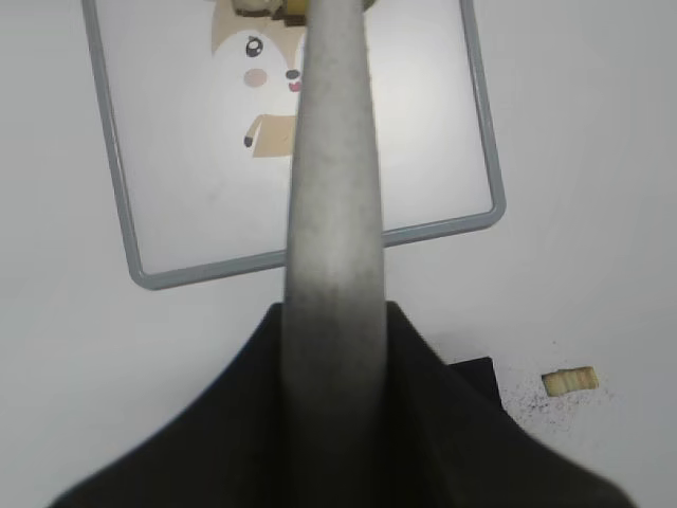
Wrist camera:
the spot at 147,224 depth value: 315 millimetres.
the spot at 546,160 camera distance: 313 millimetres.
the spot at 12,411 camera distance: 322 millimetres.
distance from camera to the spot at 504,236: 315 millimetres.
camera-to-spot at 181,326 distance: 319 millimetres.
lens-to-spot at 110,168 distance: 315 millimetres.
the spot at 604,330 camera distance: 317 millimetres.
